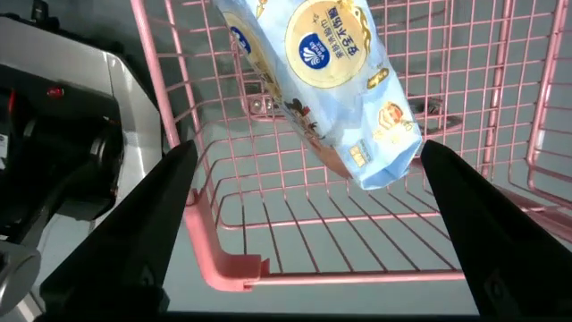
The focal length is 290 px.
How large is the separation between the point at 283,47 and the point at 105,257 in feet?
0.52

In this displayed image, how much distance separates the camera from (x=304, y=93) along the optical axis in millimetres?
202

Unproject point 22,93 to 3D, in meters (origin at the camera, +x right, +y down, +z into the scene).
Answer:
(-0.601, -0.156, 0.670)

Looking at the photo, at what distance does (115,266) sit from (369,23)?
19.6 cm

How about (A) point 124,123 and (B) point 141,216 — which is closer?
(B) point 141,216

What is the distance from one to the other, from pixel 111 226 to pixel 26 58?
2.551 ft

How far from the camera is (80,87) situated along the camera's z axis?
2.181ft

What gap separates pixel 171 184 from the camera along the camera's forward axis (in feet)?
0.35

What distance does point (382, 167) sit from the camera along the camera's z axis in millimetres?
234

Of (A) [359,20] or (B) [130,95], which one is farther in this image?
(B) [130,95]

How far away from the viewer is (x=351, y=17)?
0.634 ft

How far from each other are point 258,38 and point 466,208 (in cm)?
16.2

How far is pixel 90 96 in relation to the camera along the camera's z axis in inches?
26.64

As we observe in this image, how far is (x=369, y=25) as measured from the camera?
196 millimetres

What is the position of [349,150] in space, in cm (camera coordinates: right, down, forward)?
(4.7, -0.8, 21.8)

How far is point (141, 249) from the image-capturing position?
8.3cm

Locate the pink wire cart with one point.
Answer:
(268, 215)

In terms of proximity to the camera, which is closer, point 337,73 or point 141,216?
point 141,216
